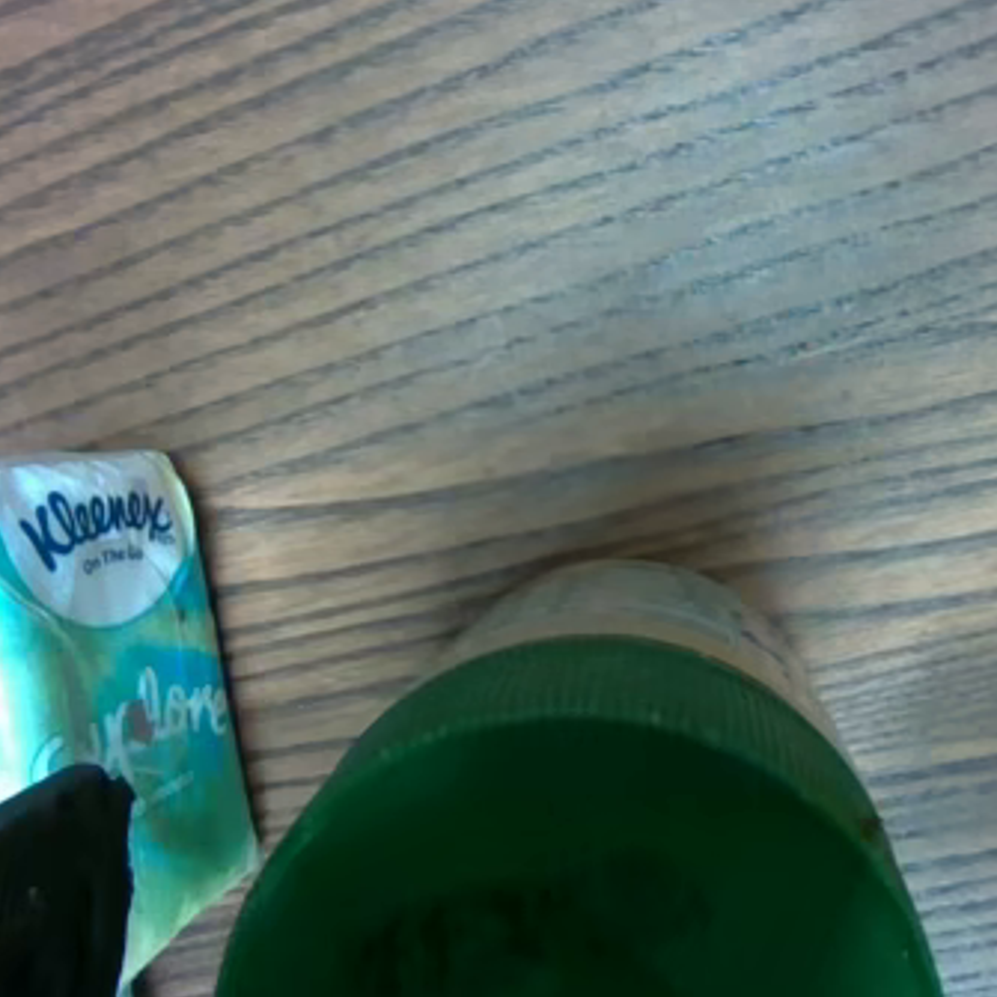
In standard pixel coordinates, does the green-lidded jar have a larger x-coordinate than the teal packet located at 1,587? Yes.
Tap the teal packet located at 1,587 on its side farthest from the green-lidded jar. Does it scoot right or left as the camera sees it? Right.
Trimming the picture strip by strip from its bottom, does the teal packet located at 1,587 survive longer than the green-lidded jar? Yes.
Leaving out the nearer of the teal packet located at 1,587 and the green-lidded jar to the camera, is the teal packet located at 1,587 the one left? Yes.
